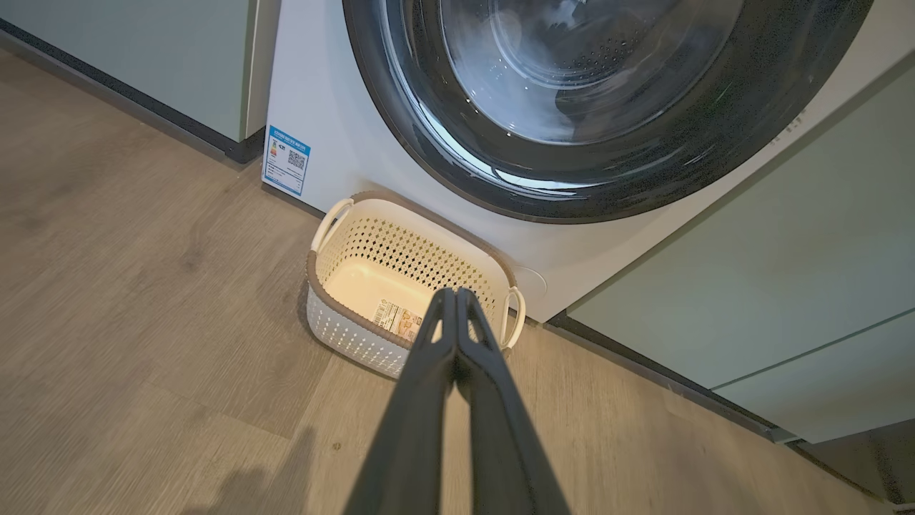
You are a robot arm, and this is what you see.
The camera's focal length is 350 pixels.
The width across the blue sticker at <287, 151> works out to 7.2 centimetres.
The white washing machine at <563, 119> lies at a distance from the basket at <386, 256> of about 35.8 centimetres.
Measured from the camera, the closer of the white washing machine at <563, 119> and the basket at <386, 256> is the white washing machine.
